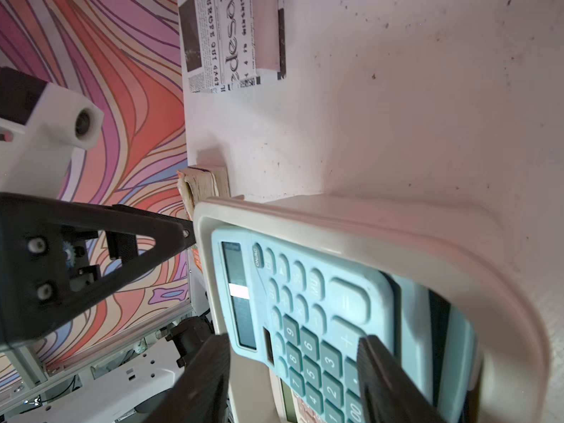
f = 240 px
What's the remaining forward stroke to the blue calculator in millimetres?
Answer: approx. 50 millimeters
